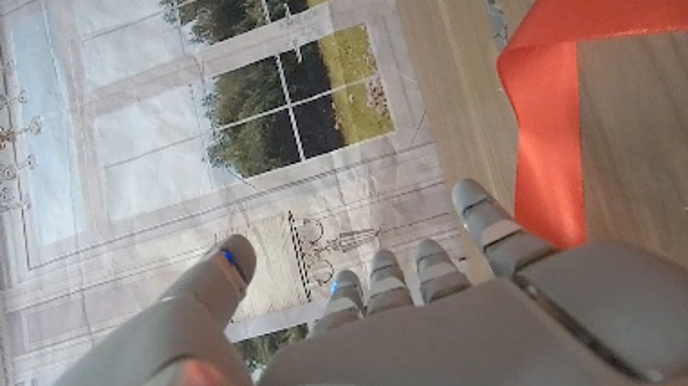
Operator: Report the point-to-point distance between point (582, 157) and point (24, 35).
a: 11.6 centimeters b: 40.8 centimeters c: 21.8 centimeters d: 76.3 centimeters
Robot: d
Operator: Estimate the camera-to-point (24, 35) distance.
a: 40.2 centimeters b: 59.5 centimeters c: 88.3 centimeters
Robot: b
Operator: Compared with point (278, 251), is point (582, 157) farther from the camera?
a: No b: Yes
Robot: a
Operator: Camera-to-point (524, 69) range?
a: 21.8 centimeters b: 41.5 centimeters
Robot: a
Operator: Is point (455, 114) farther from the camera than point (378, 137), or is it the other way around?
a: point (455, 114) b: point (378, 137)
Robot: b
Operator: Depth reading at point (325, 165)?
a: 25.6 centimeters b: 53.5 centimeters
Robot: b
